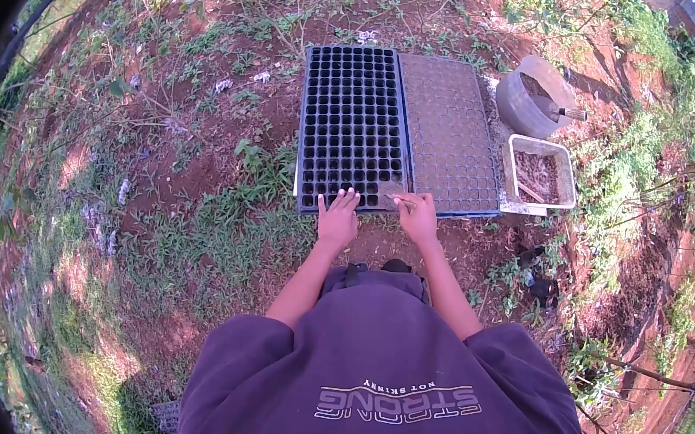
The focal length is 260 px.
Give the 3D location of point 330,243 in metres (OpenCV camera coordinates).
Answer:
(-0.034, 0.054, 0.527)

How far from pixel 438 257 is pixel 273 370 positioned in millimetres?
352

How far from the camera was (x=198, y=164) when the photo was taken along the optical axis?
4.603ft

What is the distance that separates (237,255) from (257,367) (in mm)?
1280

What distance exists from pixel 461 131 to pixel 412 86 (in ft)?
0.64

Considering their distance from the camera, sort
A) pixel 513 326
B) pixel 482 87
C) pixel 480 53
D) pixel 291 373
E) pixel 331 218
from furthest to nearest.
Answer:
1. pixel 480 53
2. pixel 482 87
3. pixel 331 218
4. pixel 513 326
5. pixel 291 373

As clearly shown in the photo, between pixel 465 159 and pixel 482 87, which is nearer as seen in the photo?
pixel 465 159

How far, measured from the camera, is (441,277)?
1.453 ft

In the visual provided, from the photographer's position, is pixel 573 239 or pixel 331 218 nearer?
pixel 331 218

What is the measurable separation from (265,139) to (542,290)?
1.83 meters

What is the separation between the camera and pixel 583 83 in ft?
5.61

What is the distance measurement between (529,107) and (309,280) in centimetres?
73.0

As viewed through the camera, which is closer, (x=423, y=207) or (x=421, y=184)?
(x=423, y=207)

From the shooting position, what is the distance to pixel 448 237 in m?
1.44

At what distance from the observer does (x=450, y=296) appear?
42.1 centimetres

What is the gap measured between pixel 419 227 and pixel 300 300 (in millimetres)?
263

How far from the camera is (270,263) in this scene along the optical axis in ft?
4.59

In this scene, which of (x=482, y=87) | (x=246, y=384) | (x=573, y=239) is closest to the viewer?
(x=246, y=384)

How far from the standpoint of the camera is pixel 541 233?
1315 mm

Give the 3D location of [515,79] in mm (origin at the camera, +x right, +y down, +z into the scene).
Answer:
(483, -410, 579)

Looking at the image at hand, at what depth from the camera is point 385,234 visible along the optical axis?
1.42 meters

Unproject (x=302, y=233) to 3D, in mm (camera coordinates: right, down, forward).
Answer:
(-244, 86, 1413)

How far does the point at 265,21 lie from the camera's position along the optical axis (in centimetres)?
158.9
